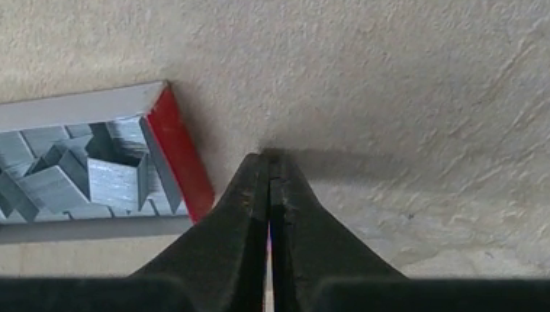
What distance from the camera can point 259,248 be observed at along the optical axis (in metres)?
0.09

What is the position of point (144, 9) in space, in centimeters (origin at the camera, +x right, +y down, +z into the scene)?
(-2.8, -3.1, 13.2)

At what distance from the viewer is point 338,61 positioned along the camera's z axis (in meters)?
0.13

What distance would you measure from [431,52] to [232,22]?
0.135 feet

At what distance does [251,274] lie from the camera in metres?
0.08

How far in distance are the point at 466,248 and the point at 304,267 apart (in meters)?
0.09

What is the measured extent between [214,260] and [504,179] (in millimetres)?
83

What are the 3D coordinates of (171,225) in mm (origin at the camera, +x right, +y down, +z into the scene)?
(-26, 17, 161)

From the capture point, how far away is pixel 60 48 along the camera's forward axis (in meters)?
0.14

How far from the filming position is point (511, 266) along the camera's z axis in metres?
0.16

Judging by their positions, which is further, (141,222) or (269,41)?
(141,222)

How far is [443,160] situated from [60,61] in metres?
0.09

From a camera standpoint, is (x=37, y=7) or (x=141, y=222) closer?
(x=37, y=7)

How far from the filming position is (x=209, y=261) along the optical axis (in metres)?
0.09

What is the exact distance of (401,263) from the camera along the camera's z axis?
167mm

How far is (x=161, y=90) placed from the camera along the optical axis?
0.462 ft

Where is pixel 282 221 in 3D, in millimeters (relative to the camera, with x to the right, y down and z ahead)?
(1, 10, 102)

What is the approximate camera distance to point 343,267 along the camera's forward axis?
0.273 feet

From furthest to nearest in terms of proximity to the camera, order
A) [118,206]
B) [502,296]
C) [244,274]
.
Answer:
[118,206], [244,274], [502,296]

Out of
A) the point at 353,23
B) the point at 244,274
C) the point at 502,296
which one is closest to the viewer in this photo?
the point at 502,296

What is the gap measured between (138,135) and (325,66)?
0.146ft

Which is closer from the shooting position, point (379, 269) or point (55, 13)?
point (379, 269)
